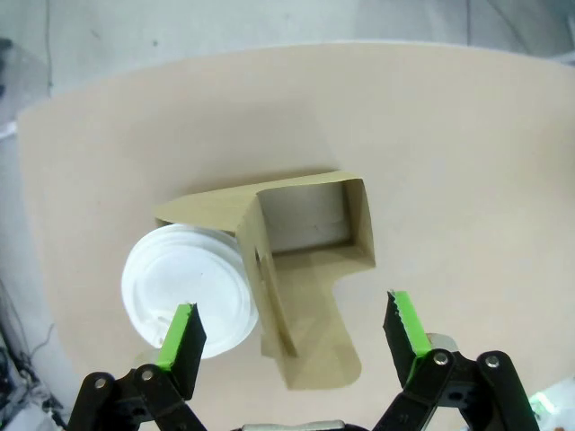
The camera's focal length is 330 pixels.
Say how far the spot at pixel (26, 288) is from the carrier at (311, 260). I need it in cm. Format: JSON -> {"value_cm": 164.0}
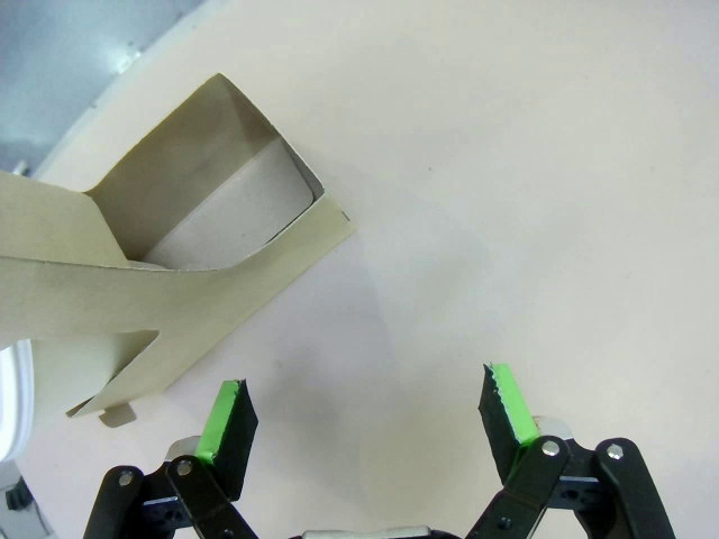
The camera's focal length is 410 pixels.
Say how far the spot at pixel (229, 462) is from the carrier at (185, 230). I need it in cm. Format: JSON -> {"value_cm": 19.4}
